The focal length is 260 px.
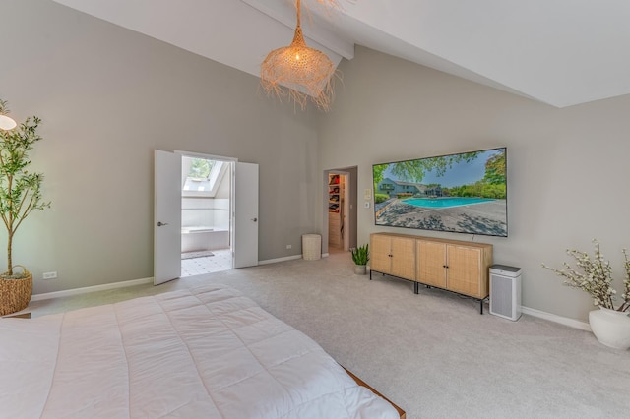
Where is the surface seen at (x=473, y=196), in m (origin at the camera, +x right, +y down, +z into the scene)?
(2.06, -0.17, 3.41)

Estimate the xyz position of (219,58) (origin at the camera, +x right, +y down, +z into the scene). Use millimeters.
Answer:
(-1728, -2721, 4727)

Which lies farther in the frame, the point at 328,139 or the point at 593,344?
the point at 328,139

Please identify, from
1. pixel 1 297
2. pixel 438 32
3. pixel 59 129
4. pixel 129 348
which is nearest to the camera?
pixel 129 348

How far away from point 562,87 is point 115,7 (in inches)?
218

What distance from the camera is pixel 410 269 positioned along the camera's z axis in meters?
3.83

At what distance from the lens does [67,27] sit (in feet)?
11.6

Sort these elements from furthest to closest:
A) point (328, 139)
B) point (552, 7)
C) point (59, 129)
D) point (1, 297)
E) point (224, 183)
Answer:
point (224, 183) > point (328, 139) > point (59, 129) > point (1, 297) > point (552, 7)

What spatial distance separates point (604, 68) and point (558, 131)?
77 cm

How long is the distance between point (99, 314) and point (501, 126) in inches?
173

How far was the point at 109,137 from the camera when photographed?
386cm

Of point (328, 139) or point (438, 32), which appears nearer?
point (438, 32)

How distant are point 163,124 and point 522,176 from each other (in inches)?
204

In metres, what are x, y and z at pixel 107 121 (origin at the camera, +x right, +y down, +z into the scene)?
(-3.02, -1.29, 3.83)

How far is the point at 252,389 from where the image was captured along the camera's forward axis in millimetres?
1018

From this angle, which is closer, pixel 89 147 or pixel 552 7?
pixel 552 7

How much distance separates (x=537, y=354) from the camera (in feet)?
7.45

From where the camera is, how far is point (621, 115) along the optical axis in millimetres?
2525

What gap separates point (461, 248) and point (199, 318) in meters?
3.05

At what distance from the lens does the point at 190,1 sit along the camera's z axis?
375 centimetres

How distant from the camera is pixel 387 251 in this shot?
4152 mm

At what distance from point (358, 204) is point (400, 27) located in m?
3.26

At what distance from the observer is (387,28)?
2.45 meters
